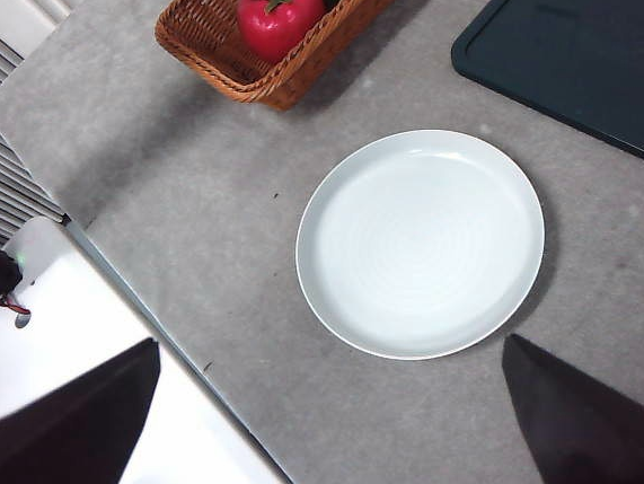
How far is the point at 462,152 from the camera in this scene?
39.9 centimetres

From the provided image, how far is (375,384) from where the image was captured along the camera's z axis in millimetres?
364

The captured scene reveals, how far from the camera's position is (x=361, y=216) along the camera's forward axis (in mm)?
417

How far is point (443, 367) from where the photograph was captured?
0.35 meters

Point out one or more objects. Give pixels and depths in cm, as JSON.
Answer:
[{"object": "brown wicker basket", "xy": [222, 55], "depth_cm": 55.5}, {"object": "white plate", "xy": [418, 244], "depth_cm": 39.0}, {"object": "glossy red tomato", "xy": [279, 18], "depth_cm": 45.6}, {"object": "dark flat tray", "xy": [576, 52], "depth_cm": 40.2}]

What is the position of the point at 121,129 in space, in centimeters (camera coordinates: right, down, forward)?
(-22.7, -12.8, 57.9)

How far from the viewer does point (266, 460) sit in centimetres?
37.3

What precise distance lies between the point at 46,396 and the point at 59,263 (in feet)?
1.58

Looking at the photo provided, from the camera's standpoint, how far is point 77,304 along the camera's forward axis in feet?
1.62

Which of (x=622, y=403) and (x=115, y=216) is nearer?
(x=622, y=403)

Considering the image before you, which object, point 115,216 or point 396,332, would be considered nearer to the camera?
point 396,332

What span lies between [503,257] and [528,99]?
0.441ft

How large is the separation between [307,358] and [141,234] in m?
0.22

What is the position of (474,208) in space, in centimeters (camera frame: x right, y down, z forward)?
(11.6, -2.6, 38.4)

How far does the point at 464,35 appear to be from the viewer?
447 mm

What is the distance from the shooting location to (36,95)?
66.8cm

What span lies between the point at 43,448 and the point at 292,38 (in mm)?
442

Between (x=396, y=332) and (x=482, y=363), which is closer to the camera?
(x=482, y=363)
